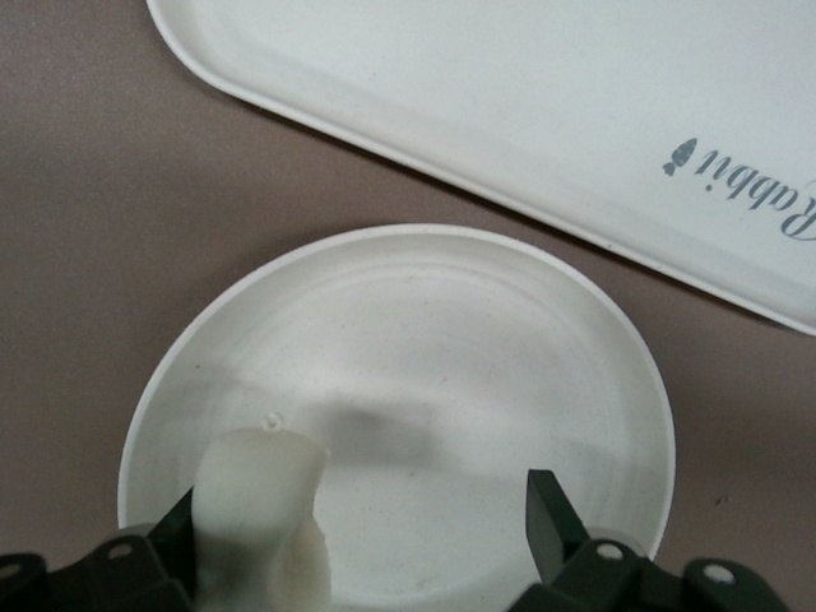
Query: What is the remaining forward travel for the fingers to reach the plate at column 449, row 357?
Result: 26 mm
Query: Lateral offset, tool tip to the plate at column 449, row 357?
Result: right 24 mm
